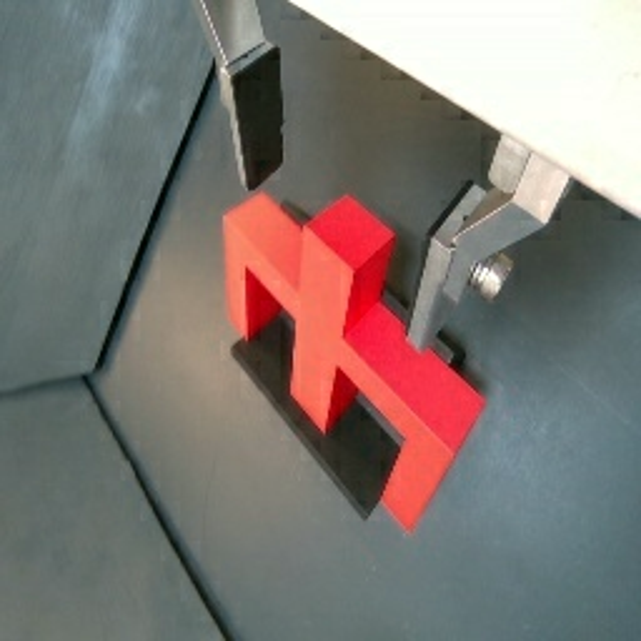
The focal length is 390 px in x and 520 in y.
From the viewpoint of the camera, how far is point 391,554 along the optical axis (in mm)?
246

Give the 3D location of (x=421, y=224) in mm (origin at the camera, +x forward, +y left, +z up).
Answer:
(246, -68, 45)

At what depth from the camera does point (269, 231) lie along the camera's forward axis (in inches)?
8.81

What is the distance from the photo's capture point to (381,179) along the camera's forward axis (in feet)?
0.852

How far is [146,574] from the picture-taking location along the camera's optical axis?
0.312 metres

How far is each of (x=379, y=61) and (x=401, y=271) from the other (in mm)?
110

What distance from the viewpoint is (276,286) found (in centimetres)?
21.3

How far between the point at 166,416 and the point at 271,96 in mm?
258

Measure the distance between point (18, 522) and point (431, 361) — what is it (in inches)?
13.79

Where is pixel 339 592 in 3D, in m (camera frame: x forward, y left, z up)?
(0.261, -0.017, -0.137)

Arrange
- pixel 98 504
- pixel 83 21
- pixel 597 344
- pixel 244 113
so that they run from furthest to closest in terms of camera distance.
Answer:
pixel 98 504 > pixel 83 21 > pixel 597 344 > pixel 244 113

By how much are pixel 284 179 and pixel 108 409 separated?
0.245 metres

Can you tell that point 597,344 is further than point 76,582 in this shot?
No

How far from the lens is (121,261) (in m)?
0.354

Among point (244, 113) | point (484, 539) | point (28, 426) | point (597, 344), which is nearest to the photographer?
point (244, 113)

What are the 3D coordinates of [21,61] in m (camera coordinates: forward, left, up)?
(0.303, 0.228, 0.152)

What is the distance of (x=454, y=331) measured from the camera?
9.21 inches

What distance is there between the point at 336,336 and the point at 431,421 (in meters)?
0.053

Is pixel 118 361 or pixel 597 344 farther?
pixel 118 361

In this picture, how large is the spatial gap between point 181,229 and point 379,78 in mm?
191

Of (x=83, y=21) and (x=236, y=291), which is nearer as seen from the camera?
(x=236, y=291)

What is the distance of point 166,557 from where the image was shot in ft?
1.048

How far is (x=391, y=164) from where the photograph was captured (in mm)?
257
